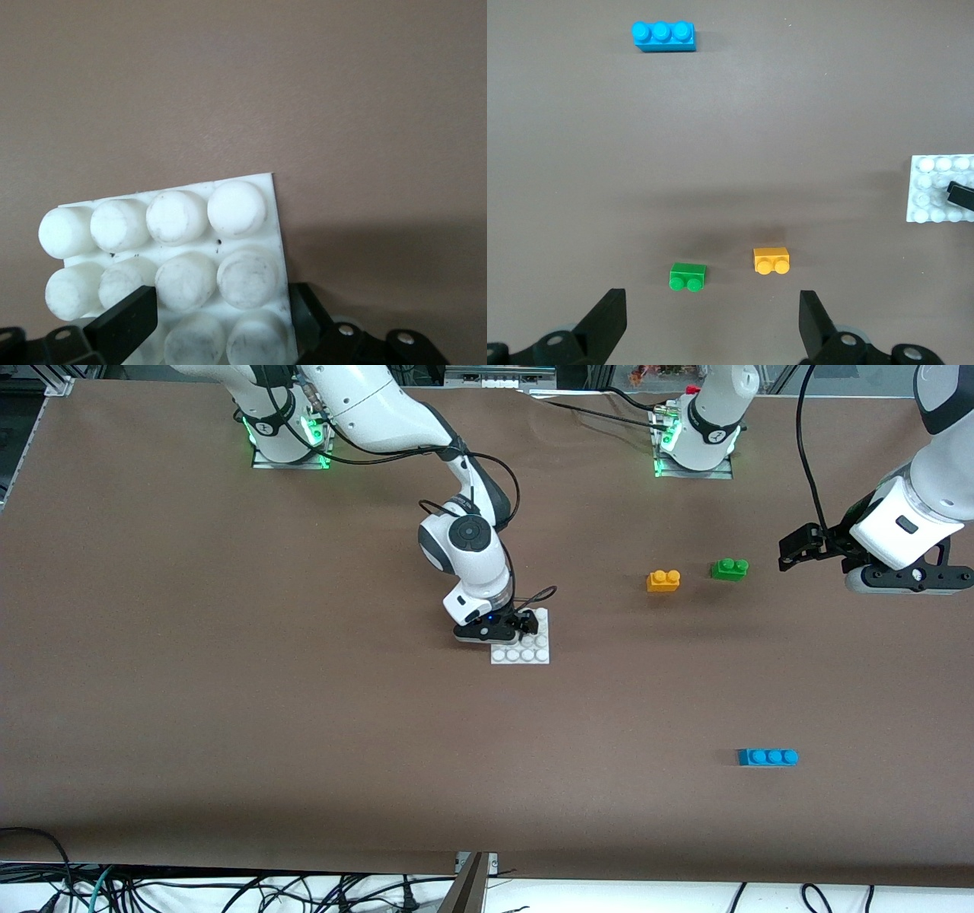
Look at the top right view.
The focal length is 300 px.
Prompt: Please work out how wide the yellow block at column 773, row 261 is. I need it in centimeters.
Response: about 6.5cm

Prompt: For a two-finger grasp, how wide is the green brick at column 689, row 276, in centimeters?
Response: about 6.3cm

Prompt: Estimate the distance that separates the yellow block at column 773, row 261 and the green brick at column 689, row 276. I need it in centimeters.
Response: about 15.4cm

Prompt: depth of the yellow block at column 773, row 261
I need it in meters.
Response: about 0.532m

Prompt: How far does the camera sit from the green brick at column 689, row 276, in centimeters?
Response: about 53.3cm

